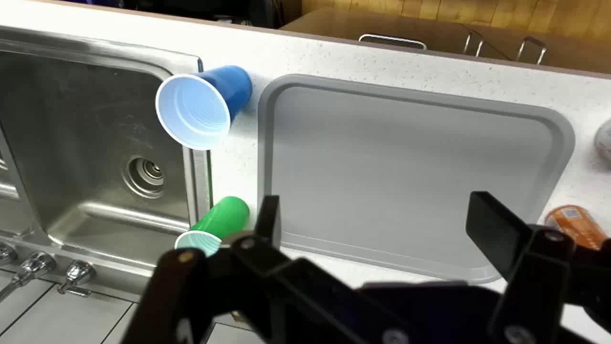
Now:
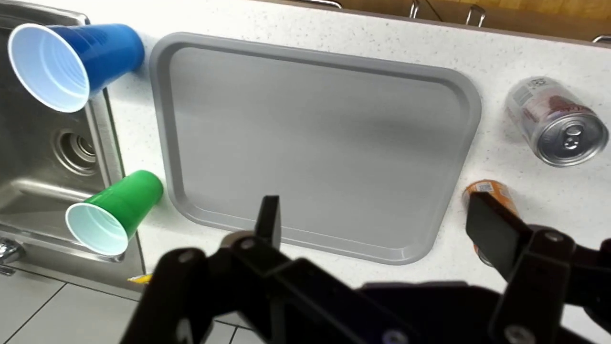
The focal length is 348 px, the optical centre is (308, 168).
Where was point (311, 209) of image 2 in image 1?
[395, 232]
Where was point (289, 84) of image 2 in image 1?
[390, 119]
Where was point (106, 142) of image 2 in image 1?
[200, 170]
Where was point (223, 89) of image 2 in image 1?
[325, 123]
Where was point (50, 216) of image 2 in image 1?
[119, 238]
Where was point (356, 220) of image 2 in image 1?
[439, 242]
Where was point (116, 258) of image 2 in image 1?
hidden
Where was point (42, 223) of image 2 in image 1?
[113, 245]
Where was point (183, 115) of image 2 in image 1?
[282, 146]
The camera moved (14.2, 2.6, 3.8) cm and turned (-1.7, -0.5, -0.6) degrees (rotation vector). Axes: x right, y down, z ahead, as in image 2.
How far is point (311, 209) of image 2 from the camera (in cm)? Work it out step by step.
In image 1: (395, 232)
Lens distortion: small
Without the rotation = (395, 232) rotated by (1.7, 0.5, 0.6) degrees = (397, 222)
Shift in x = 397 - 311 = 86 px
Pixels from centre = 397 - 308 = 89 px
Depth = (focal length · move right - pixels from centre · move ahead) / shift = (348 · 14.2 - 89 · 3.8) / 86 = (4941.6 - 338.2) / 86 = 4603.4 / 86 = 53.5 cm
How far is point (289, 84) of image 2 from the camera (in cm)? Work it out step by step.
In image 1: (390, 119)
Lens distortion: small
Without the rotation = (390, 119) rotated by (1.7, 0.5, 0.6) degrees = (394, 109)
Shift in x = 394 - 289 = 105 px
Pixels from centre = 394 - 308 = 86 px
Depth = (focal length · move right - pixels from centre · move ahead) / shift = (348 · 14.2 - 86 · 3.8) / 105 = (4941.6 - 326.8) / 105 = 4614.8 / 105 = 44.0 cm
